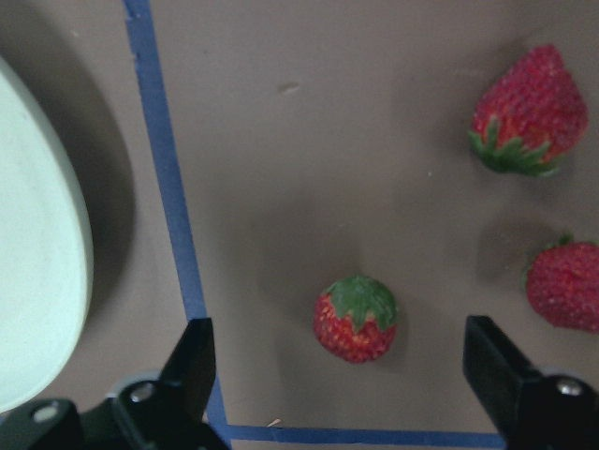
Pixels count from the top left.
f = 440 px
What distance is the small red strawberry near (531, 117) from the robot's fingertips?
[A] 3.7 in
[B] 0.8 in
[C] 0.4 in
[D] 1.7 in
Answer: [A]
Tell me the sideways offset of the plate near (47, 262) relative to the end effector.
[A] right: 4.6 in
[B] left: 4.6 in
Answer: [B]
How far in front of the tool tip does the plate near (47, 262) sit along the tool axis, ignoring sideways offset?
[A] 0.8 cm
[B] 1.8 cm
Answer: [B]
